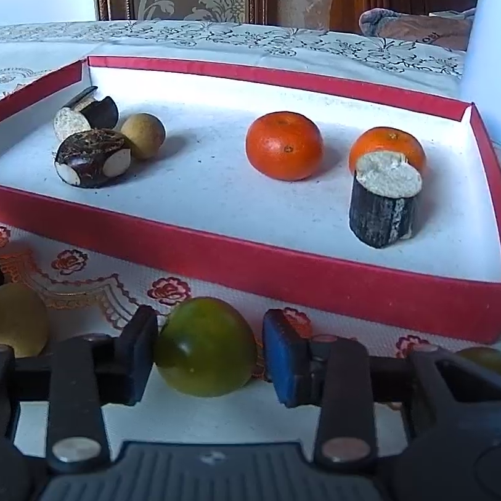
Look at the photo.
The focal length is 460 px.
Input: The orange at (285, 148) or the green fruit at (206, 345), which is larger in reality?
Output: The orange
Input: relative to the orange at (285, 148), is the green fruit at (206, 345) down or up in the photo
Output: Down
Input: In the wrist camera image, does the orange at (285, 148) need to be moved right or left to be at the green fruit at (206, 345)?
Output: Left
Input: Would carrying the orange at (285, 148) to the green fruit at (206, 345) move it farther from the camera or closer to the camera?
Output: Closer
